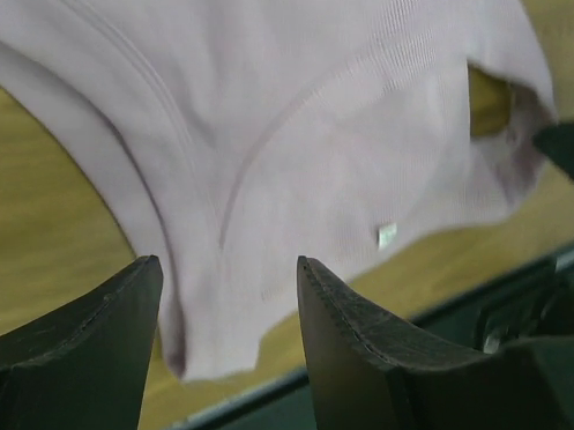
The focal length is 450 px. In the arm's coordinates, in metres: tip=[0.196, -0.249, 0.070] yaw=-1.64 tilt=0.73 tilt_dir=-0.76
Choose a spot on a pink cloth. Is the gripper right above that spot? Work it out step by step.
Pink cloth: pixel (256, 93)
Spot straight below the gripper: (164, 212)
Gap right in the picture ≈ 0.046 m
Gap up in the picture ≈ 0.048 m
Picture right, in the arm's axes = (cos(yaw), sin(yaw)) = (cos(-1.64), sin(-1.64)) = (-0.069, -0.998)
Picture up, in the arm's axes = (-sin(yaw), cos(yaw)) = (0.998, -0.069)
Move = gap right · picture right + gap up · picture up = 0.046 · (-0.069, -0.998) + 0.048 · (0.998, -0.069) = (0.045, -0.049) m
Goal = tip + move = (0.196, -0.249) + (0.045, -0.049) = (0.241, -0.298) m
Length of the move = √(0.045² + (-0.049)²) = 0.067 m
Lined up (within 0.02 m)? 0.067 ≥ 0.02, so no
